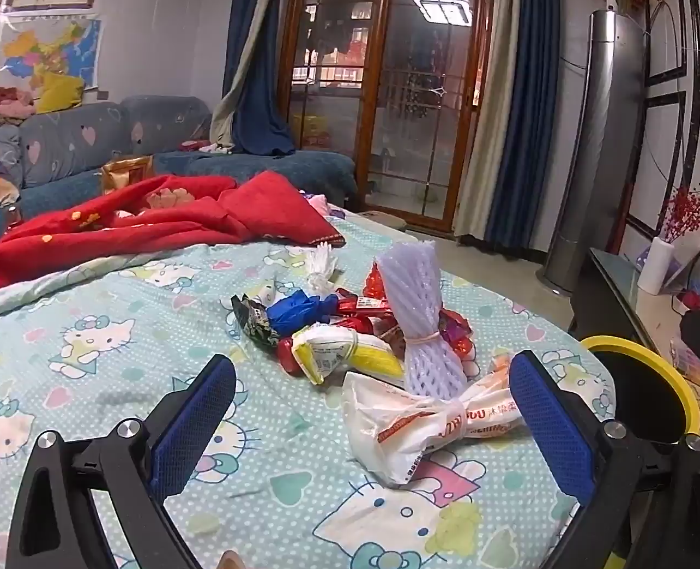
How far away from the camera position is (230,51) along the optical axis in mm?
2170

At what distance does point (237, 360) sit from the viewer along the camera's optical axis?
29.1 centimetres

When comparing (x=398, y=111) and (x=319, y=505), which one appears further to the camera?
(x=398, y=111)

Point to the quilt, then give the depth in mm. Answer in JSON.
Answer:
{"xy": [96, 358], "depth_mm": 265}

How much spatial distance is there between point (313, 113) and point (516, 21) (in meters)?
1.81

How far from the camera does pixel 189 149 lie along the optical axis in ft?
7.64

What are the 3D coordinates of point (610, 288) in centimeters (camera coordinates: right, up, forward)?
(90.9, -2.6, 91.7)

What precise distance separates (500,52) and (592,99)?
0.66 m

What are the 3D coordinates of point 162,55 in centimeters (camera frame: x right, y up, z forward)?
(-182.9, 211.8, 226.1)

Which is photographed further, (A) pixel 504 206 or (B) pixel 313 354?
(A) pixel 504 206

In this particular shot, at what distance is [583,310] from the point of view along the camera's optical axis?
1.15 m

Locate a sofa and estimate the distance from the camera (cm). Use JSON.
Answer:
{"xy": [96, 139], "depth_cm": 176.2}

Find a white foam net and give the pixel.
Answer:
(423, 319)

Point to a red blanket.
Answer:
(124, 227)

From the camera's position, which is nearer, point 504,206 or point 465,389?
point 465,389

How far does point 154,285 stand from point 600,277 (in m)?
1.38

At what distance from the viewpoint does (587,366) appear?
0.32 metres

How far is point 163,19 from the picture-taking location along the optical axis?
6.741 feet

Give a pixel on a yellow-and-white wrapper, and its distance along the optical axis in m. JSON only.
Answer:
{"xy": [347, 355], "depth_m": 0.275}

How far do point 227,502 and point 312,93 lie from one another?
2.96 meters

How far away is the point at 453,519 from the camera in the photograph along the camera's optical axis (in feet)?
0.57

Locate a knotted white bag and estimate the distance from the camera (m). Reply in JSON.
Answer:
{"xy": [423, 423], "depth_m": 0.208}

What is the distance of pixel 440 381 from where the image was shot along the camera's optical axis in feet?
0.83
